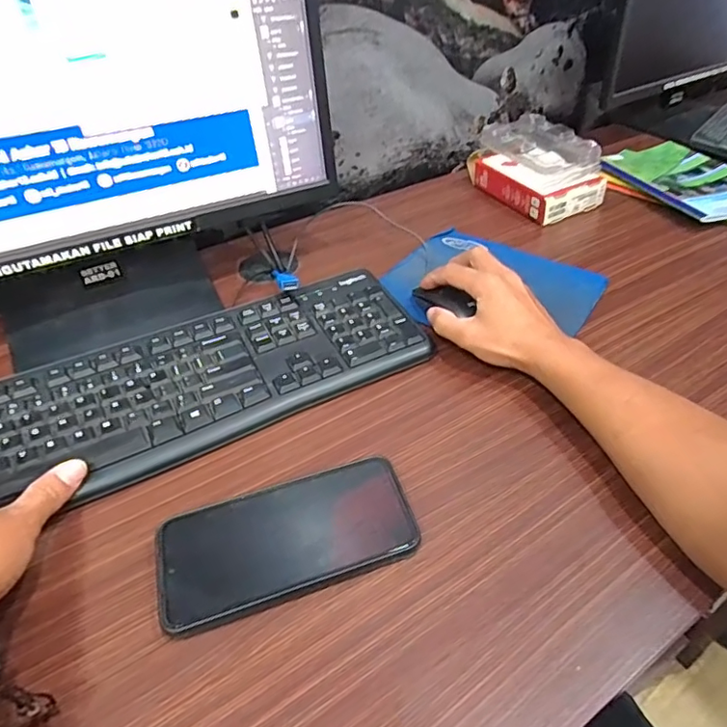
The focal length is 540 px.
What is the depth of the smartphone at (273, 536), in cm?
36.0
